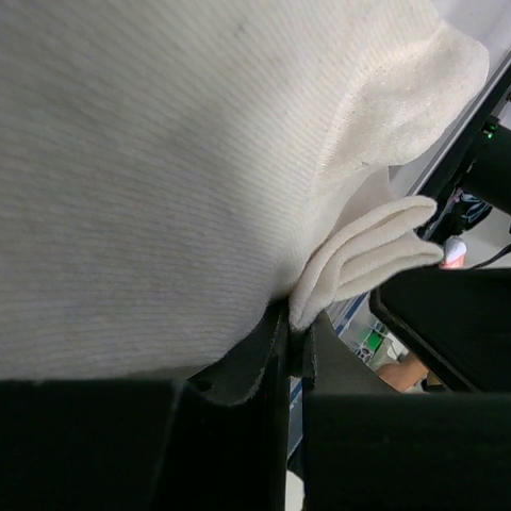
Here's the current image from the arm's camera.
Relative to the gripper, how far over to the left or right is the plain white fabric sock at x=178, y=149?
Left 0.018 metres.
